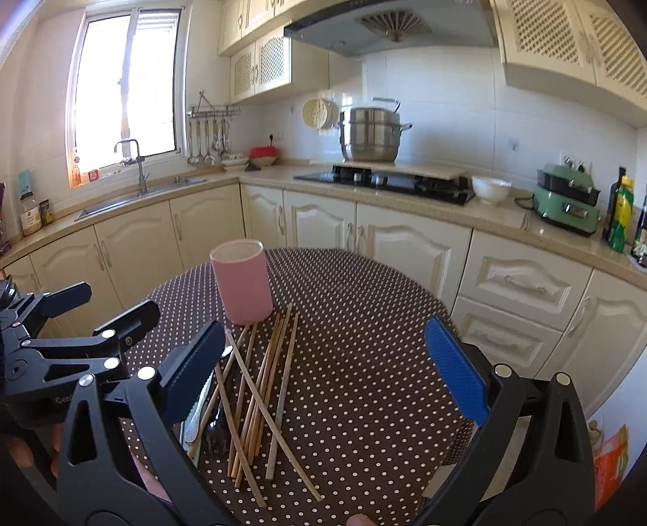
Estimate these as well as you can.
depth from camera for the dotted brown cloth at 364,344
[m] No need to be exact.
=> Approx. 0.32 m
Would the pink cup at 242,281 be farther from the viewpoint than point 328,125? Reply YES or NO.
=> NO
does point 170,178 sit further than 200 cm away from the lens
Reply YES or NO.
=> NO
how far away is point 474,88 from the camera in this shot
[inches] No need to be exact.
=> Approx. 33 in
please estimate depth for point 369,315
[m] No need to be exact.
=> Approx. 0.37 m
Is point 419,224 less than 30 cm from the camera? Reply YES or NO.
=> NO
